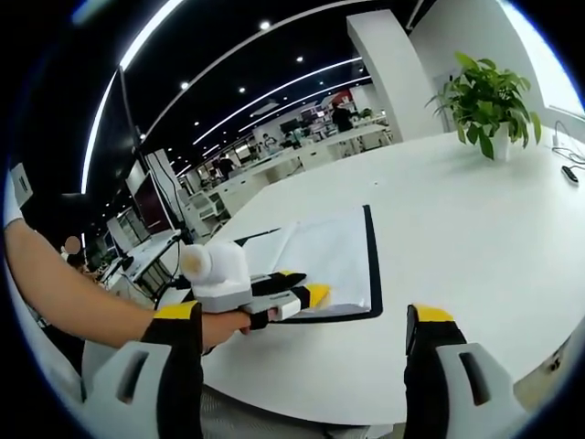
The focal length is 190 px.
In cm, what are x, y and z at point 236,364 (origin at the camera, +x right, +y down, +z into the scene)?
(-9.4, 20.5, 21.7)

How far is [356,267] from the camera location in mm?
289

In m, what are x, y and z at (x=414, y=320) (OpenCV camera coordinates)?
(0.082, 0.070, 0.110)

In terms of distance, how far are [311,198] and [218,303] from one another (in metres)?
0.56

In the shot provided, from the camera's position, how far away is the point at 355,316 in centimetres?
22.5

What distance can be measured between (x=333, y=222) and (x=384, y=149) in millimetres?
757

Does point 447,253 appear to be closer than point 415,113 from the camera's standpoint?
Yes

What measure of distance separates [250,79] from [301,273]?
4.68 meters

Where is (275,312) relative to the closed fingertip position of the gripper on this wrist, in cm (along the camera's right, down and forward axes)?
(-3.4, 4.2, 8.5)

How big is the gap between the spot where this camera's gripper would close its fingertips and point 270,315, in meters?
0.10

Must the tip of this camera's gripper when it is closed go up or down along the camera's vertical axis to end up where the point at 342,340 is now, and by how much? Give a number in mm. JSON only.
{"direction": "down", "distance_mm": 81}

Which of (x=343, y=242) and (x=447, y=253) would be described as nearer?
(x=447, y=253)

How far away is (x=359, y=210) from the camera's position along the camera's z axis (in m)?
0.45

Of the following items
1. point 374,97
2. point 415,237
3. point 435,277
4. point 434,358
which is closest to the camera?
point 434,358

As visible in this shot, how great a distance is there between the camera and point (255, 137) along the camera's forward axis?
5.49 m

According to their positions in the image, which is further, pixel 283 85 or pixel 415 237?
pixel 283 85

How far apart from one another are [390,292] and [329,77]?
6.59 m

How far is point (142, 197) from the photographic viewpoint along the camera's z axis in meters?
0.61

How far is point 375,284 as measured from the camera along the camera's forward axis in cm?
25.5

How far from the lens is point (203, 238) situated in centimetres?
336.6

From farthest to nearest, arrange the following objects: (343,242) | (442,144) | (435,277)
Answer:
(442,144) → (343,242) → (435,277)

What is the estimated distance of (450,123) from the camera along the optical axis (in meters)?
2.23

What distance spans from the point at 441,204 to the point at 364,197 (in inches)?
9.02

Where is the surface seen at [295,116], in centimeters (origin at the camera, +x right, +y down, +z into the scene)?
(-15.9, -344.4, 551.1)

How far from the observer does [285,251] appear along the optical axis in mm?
424

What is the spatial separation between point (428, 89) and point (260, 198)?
2734 mm

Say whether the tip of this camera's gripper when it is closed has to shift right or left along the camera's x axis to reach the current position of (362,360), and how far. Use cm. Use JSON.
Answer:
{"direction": "right", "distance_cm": 6.4}
